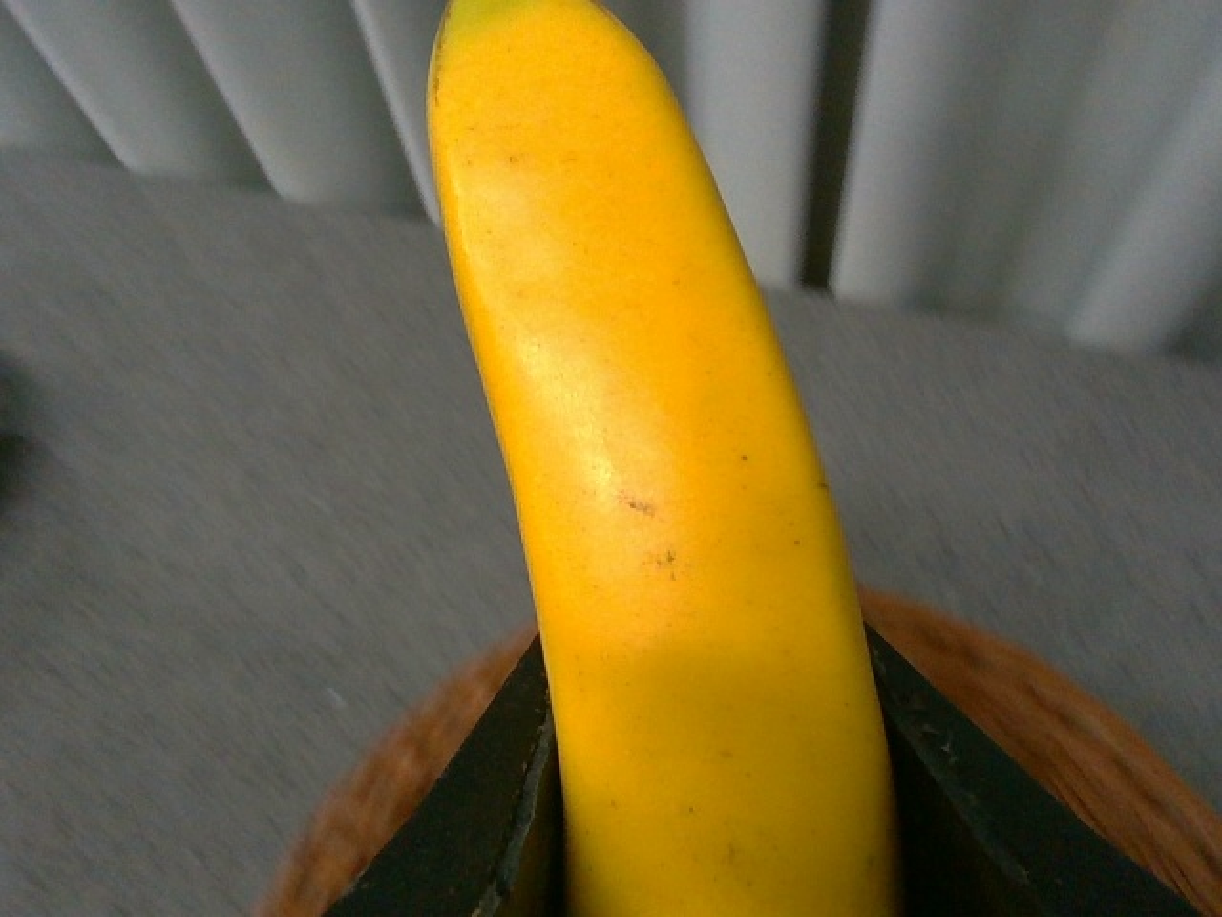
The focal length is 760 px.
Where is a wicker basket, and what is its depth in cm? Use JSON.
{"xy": [1030, 725], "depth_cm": 21.2}
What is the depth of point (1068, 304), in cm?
35.7
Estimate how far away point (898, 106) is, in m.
0.30
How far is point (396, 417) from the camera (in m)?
0.41
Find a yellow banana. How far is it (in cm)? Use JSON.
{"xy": [629, 480], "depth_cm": 7.3}
